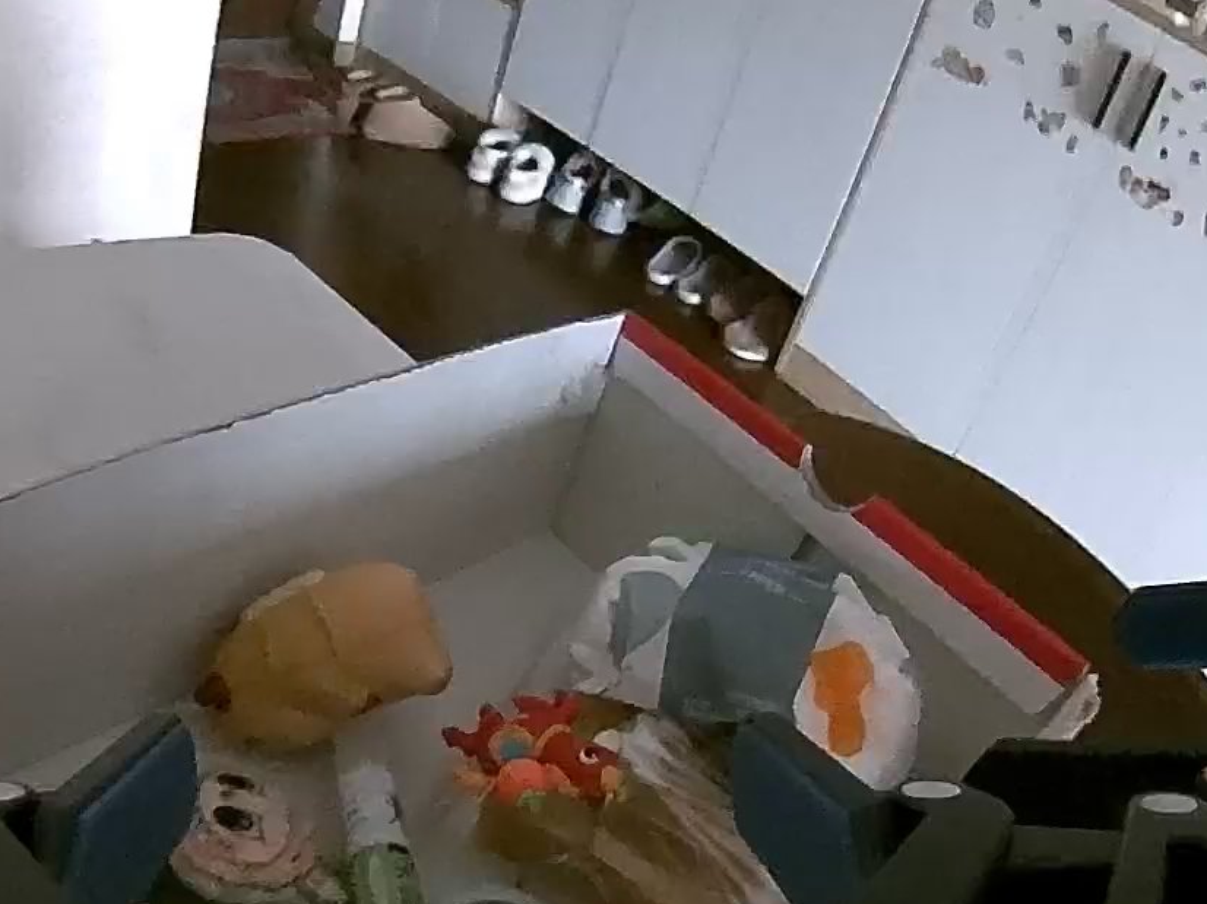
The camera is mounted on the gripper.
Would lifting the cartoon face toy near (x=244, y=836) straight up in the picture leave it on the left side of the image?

yes

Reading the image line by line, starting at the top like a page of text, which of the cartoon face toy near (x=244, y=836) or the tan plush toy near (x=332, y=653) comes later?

the cartoon face toy

